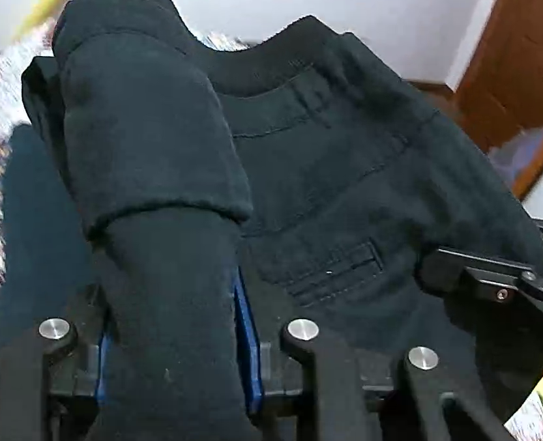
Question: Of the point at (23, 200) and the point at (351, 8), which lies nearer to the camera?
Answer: The point at (23, 200)

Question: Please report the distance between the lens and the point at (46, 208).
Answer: 41.3 cm

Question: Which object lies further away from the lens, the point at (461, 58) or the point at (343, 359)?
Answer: The point at (461, 58)

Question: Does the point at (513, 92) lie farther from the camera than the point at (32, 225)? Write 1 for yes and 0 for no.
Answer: 1

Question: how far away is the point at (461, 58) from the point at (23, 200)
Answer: 254.1 cm

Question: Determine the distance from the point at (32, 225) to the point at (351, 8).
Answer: 171.7 cm

